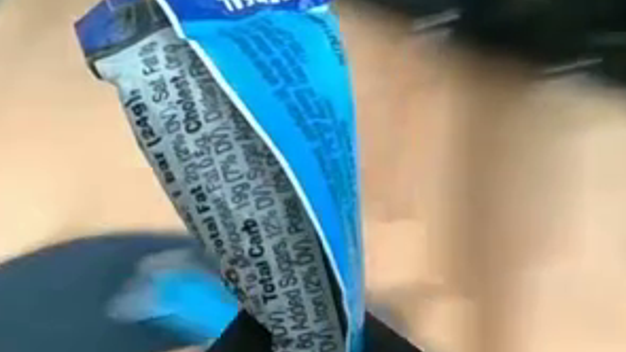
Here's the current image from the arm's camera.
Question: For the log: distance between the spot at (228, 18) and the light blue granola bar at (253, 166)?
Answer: 1.9 cm

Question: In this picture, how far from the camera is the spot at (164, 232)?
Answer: 40.5 cm

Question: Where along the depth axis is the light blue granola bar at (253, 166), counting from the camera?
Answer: 8.3 cm

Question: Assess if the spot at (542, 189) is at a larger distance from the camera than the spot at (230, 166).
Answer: yep

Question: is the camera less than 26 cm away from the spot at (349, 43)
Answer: nope

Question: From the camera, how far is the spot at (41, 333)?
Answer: 35.2 cm

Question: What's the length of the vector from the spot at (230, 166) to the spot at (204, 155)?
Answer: 0.3 cm

